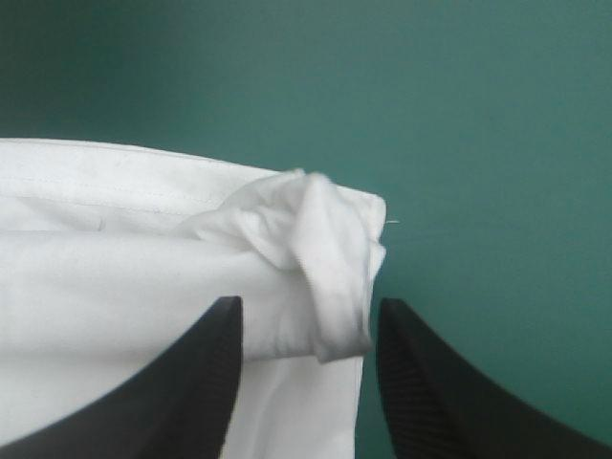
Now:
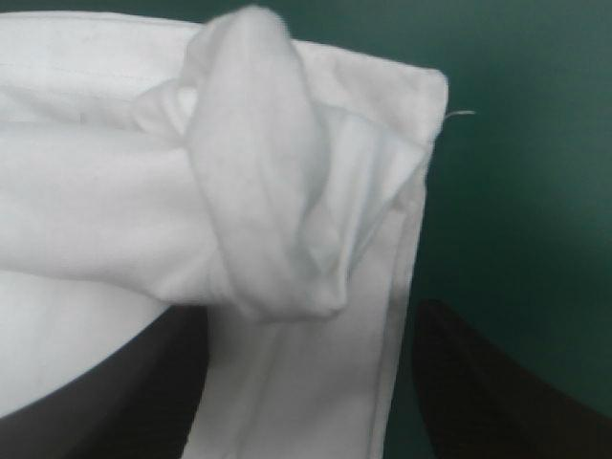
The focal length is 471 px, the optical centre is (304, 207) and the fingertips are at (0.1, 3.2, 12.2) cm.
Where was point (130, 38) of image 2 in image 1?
[157, 166]
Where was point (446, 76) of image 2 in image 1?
[383, 199]
